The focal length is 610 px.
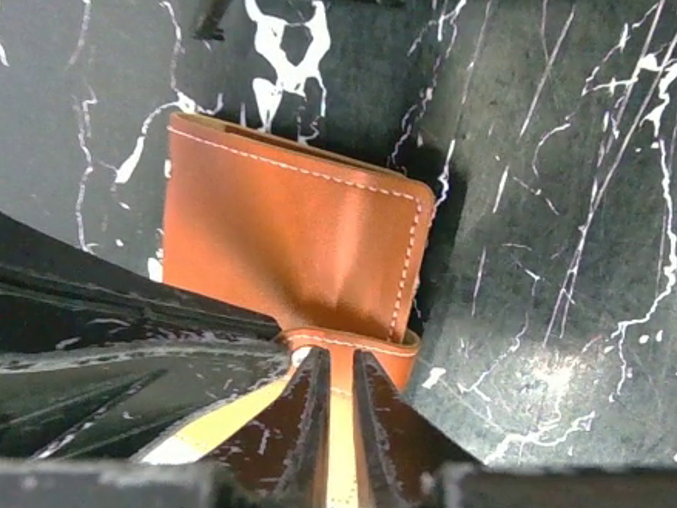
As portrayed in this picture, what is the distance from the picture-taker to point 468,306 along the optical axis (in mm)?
166

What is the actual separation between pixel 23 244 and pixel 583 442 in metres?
0.15

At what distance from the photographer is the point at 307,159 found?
15.1 cm

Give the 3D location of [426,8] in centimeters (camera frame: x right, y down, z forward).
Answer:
(2.1, -5.9, 14.8)

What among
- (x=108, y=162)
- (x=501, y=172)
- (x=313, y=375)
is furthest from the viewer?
(x=108, y=162)

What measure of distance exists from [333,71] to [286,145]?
23mm

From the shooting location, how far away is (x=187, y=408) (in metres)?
0.15

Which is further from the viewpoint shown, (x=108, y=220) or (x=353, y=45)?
(x=108, y=220)

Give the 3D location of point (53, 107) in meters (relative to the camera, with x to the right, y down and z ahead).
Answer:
(-0.094, -0.048, 0.203)

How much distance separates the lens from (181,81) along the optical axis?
18.1 cm

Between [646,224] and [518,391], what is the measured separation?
57 mm

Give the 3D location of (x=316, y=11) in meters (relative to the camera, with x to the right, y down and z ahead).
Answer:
(-0.006, -0.062, 0.159)

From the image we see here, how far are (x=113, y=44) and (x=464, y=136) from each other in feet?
0.36

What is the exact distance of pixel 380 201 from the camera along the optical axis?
0.15 meters

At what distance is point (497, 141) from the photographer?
15.0cm

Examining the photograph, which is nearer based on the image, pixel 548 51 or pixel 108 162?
pixel 548 51

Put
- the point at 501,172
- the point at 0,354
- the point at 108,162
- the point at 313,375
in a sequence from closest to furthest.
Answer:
the point at 0,354
the point at 313,375
the point at 501,172
the point at 108,162

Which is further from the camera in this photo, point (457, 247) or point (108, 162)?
point (108, 162)

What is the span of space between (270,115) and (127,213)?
66 millimetres

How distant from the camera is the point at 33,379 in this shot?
0.375 ft

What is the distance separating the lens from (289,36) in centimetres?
16.4

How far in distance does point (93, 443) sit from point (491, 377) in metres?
0.10

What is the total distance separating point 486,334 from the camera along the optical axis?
0.545 feet
